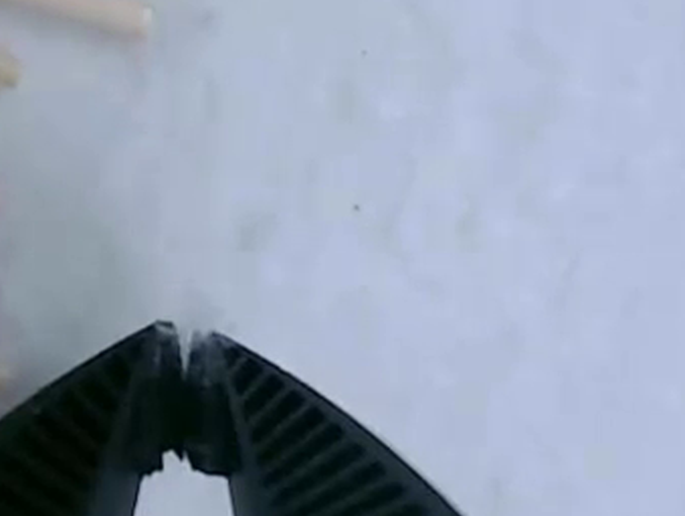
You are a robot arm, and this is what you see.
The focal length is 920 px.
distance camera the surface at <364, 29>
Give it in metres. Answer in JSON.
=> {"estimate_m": 0.153}
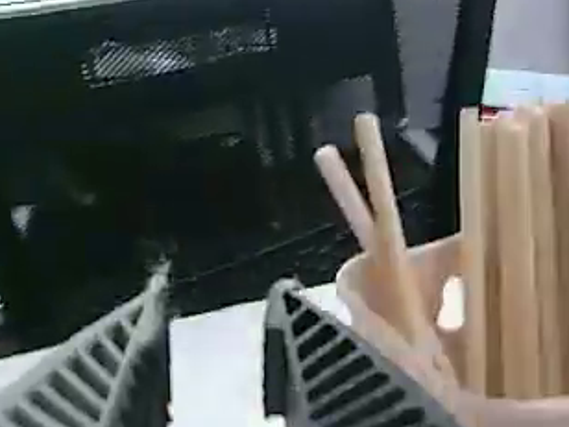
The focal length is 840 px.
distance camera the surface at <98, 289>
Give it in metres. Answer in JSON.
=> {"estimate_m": 0.615}
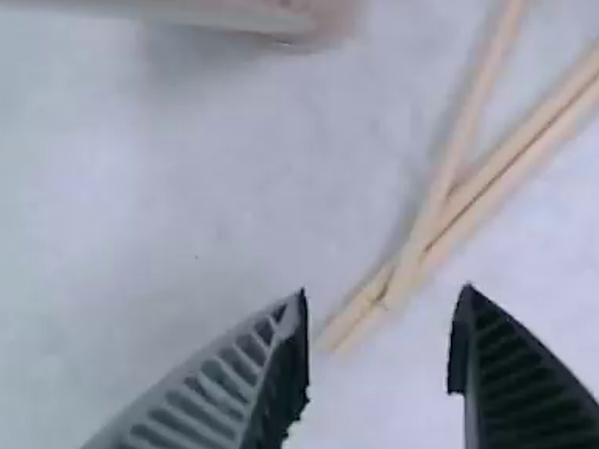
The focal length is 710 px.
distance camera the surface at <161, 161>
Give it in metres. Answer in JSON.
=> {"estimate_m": 0.209}
